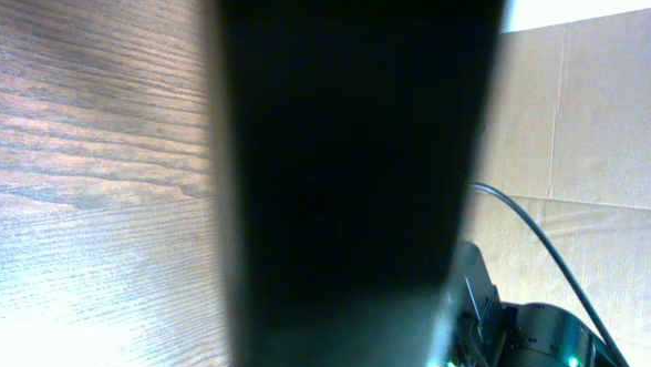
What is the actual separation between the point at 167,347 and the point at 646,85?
976mm

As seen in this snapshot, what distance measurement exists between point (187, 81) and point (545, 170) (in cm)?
86.9

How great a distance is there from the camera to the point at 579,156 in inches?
32.72

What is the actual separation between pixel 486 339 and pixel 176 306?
25.9cm

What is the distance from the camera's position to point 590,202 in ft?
2.71

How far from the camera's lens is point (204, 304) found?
1.100 feet

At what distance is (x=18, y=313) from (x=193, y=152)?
0.532ft

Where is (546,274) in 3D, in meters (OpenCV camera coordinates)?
(0.542, 0.223, 0.889)

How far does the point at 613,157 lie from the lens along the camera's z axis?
0.79 meters

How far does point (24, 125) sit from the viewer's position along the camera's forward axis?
8.61 inches

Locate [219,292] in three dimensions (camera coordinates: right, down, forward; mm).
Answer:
(-103, 106, 348)

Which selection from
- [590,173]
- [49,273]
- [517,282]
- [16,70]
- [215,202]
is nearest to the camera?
[16,70]

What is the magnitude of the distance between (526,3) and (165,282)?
3.117ft

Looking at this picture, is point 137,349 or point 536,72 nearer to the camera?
point 137,349

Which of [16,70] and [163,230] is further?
[163,230]

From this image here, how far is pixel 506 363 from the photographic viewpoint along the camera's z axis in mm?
266

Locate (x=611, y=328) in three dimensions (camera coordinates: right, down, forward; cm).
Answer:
(64.2, 32.6, 81.5)

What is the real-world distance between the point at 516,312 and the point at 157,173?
0.32m

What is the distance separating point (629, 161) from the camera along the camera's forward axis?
0.78 metres

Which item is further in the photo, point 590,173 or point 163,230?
point 590,173

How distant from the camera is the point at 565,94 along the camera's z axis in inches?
32.97

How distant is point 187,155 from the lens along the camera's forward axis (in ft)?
1.01

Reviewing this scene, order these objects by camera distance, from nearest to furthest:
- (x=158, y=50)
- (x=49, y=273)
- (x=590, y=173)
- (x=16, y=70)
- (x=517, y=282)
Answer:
(x=16, y=70) < (x=49, y=273) < (x=158, y=50) < (x=590, y=173) < (x=517, y=282)
